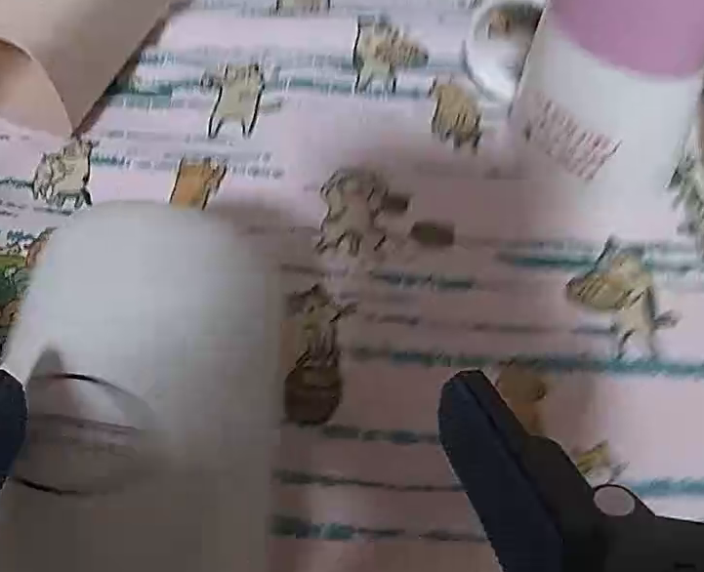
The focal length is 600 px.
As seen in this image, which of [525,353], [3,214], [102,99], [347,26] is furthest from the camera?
[347,26]

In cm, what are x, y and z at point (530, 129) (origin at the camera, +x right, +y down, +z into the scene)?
(7.3, -6.0, 22.7)

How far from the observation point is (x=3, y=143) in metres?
0.259

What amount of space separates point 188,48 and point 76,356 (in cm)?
21.8

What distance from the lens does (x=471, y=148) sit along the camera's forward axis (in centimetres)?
25.5

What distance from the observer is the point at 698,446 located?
18.6 cm

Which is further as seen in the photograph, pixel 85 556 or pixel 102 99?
pixel 102 99

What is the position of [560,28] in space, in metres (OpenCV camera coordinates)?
(0.077, -0.086, 0.188)

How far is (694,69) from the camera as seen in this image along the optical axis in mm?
176

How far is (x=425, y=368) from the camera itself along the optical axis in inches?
8.02

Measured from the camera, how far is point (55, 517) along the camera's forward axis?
4.23 inches

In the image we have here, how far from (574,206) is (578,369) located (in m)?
0.068

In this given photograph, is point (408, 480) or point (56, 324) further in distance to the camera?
point (408, 480)

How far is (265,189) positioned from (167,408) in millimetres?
136

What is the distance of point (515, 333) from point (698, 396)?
0.078m

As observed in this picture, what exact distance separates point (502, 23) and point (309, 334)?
204 millimetres

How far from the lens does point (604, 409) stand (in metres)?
0.195

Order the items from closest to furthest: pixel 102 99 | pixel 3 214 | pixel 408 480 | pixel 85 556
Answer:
1. pixel 85 556
2. pixel 408 480
3. pixel 3 214
4. pixel 102 99

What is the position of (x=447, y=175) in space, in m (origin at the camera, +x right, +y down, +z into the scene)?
(0.041, -0.045, 0.247)

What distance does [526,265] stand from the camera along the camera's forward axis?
22.5cm

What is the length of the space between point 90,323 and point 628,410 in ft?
0.575

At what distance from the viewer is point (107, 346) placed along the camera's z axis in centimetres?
12.7

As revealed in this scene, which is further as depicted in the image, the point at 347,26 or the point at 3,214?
the point at 347,26
